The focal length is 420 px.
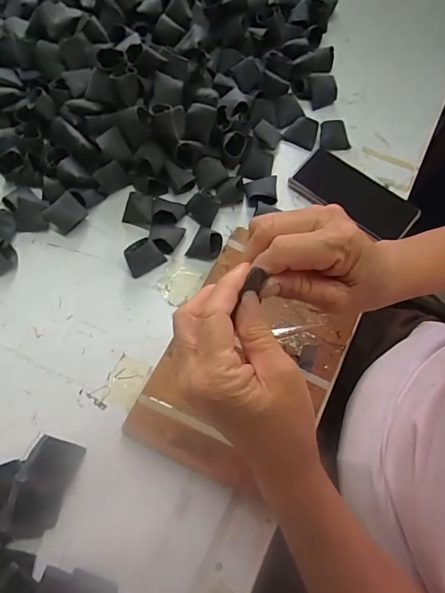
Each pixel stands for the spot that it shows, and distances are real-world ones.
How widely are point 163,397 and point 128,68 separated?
15.16 inches

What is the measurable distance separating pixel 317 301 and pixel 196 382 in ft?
0.329

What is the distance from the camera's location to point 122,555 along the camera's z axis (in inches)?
15.52

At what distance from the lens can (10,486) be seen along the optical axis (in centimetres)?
40.3

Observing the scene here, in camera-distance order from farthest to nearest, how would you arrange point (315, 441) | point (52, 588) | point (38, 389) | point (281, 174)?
point (281, 174)
point (38, 389)
point (52, 588)
point (315, 441)

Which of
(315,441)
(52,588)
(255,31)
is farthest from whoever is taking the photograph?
(255,31)

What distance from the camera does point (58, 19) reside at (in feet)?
1.872

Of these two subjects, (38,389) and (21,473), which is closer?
(21,473)

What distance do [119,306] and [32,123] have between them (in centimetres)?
27.1

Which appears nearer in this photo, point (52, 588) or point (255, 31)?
point (52, 588)

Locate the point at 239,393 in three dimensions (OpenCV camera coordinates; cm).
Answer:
(0.9, 5.0, 20.9)

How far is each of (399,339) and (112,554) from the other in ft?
1.264

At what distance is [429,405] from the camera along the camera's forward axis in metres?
0.328

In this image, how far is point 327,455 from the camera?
1.456ft

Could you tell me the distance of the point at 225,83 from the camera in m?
0.597

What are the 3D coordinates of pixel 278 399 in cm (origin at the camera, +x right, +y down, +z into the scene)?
(3.0, 5.4, 21.4)

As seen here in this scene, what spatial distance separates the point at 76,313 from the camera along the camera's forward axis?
49.2cm

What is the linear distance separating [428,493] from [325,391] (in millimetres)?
167

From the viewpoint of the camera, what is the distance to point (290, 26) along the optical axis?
24.72 inches

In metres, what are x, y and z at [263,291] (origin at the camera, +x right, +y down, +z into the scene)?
(0.025, -0.003, 0.250)

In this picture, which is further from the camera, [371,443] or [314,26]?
[314,26]

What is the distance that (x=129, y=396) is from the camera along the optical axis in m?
0.452

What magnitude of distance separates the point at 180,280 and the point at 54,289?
0.149 metres
